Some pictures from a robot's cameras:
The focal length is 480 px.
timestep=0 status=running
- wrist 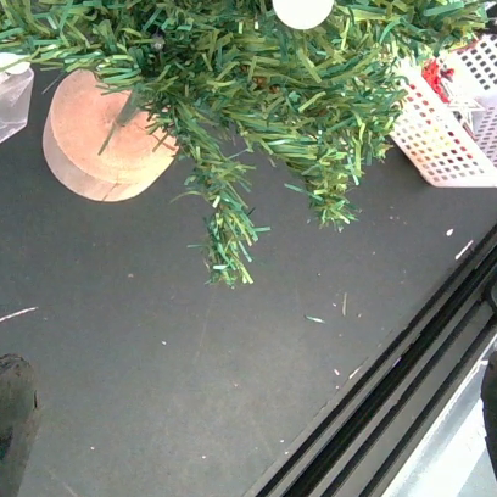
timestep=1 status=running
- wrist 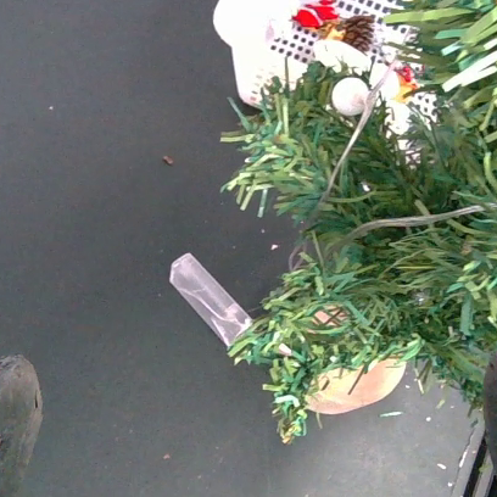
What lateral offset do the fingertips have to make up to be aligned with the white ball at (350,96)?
Right: 3.5 cm.
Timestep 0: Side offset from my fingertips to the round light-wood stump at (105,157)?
Left: 11.3 cm.
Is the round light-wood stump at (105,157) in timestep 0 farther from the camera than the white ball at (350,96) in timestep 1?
Yes.
